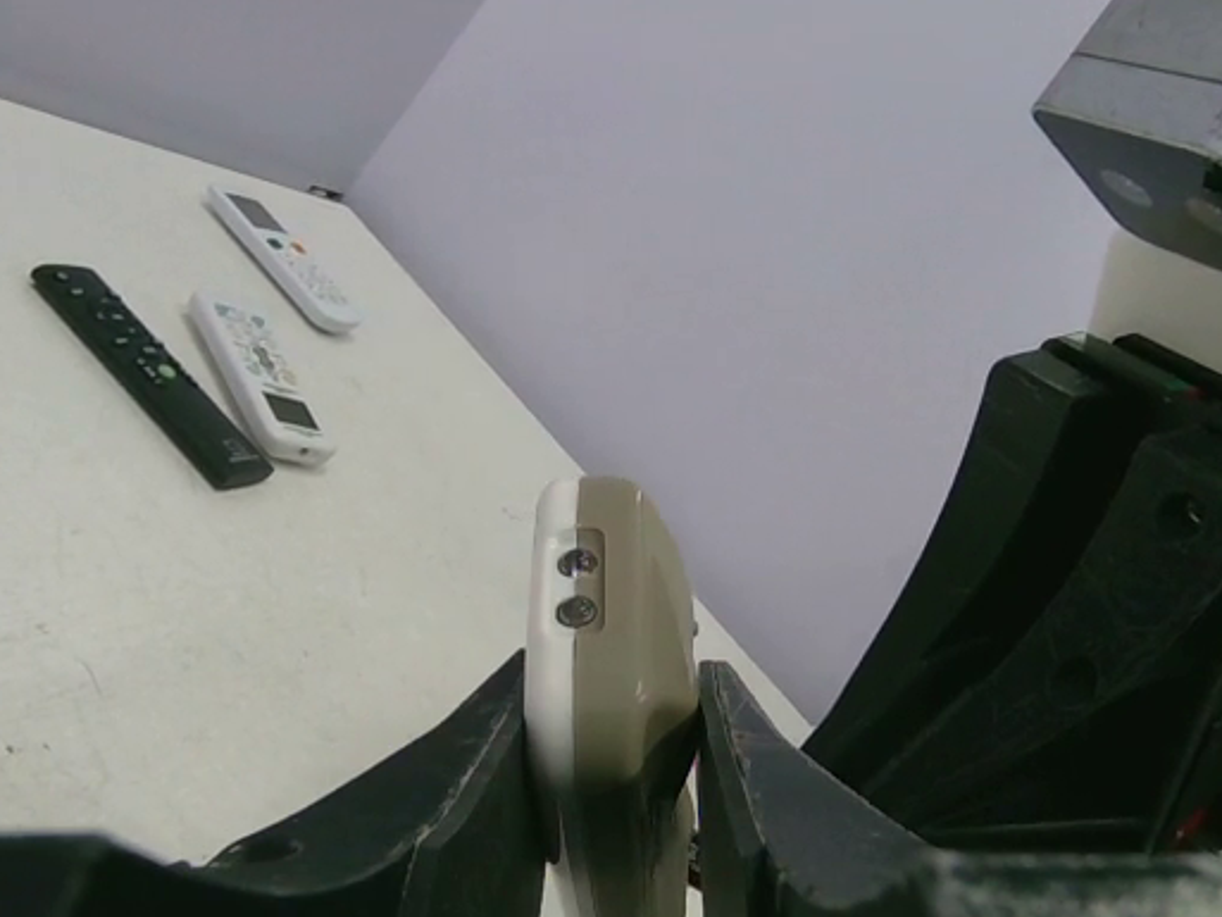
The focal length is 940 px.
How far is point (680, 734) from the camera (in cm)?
12.4
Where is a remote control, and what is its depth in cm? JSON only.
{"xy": [79, 296], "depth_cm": 48.3}
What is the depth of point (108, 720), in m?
0.342
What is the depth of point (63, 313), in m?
0.477
